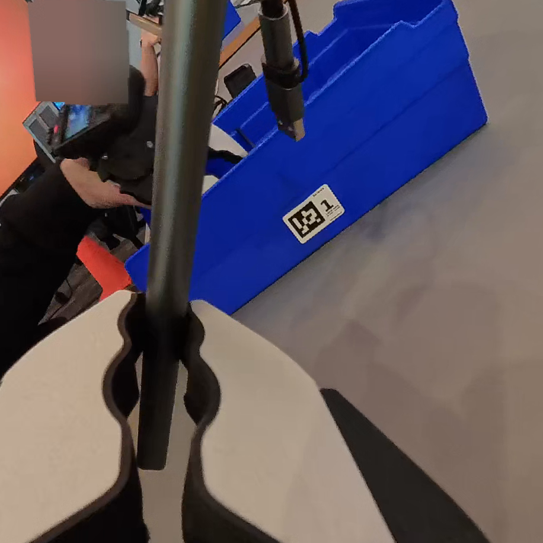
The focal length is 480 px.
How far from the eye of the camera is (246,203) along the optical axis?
0.379 m

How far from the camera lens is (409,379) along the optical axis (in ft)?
0.872

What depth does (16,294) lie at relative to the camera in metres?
0.488

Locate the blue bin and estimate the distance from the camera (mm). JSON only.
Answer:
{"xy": [382, 152], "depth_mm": 394}

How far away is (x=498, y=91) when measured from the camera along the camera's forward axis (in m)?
0.435

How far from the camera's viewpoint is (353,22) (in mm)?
522

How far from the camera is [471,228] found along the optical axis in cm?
33.0

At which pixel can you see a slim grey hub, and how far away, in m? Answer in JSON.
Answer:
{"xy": [188, 139], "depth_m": 0.088}

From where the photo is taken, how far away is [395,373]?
274 mm

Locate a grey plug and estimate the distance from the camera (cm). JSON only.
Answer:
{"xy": [283, 90], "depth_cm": 21.9}

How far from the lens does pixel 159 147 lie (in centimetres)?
9.0
